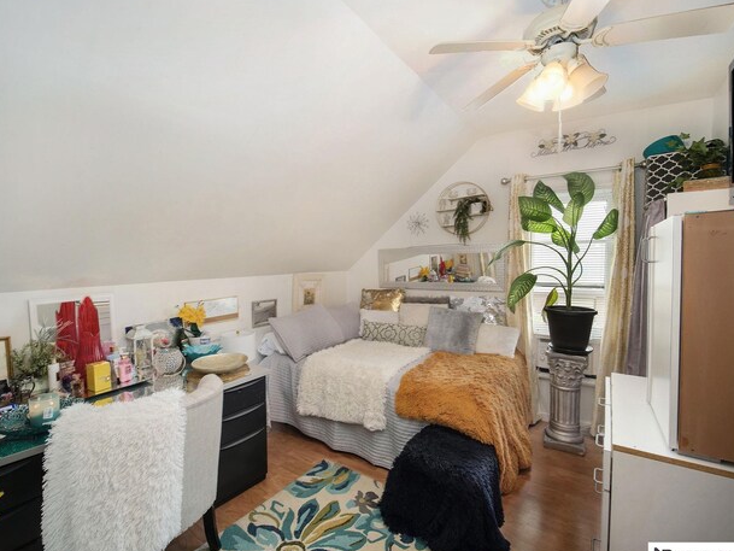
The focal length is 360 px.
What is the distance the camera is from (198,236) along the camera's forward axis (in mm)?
2292

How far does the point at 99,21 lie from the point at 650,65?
9.08 feet

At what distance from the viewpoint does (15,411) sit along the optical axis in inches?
58.8

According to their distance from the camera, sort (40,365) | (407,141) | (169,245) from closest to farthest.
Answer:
(40,365) < (169,245) < (407,141)

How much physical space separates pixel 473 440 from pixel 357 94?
2.07 meters

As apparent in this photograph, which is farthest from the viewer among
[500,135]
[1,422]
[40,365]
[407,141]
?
[500,135]

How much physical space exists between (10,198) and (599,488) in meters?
3.42

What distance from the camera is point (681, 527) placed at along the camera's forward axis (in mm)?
1107

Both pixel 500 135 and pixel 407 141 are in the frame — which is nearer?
pixel 407 141

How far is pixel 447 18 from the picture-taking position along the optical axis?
165 centimetres

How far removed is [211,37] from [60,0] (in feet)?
1.49

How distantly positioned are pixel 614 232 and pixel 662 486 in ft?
6.96

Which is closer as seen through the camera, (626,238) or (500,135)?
(626,238)

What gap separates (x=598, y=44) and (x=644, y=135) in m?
1.94

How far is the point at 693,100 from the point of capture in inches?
105

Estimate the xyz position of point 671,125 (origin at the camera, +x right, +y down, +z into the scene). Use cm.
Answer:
(230, -113, 273)

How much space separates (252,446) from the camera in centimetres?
221

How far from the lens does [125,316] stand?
2.26 metres

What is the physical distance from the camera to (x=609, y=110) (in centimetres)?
284

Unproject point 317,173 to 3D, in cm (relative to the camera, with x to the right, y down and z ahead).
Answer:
(-34, -71, 245)

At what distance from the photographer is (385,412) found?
7.82 ft

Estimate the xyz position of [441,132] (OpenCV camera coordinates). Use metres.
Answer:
(0.61, -1.17, 2.91)

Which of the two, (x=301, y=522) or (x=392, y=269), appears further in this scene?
(x=392, y=269)
